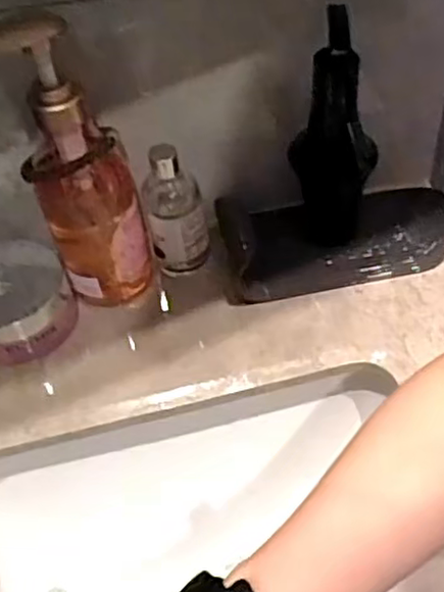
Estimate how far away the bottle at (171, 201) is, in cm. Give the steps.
Edge pixels: (159, 143), (188, 274)
Actual size: about 10.3 cm
Size in pixels = sqrt((188 - 159)^2 + (274 - 143)^2) = 134 px
Focal length: about 700 px
Depth = focal length * actual size / size in pixels = 700 * 10.3 / 134 = 53.8 cm
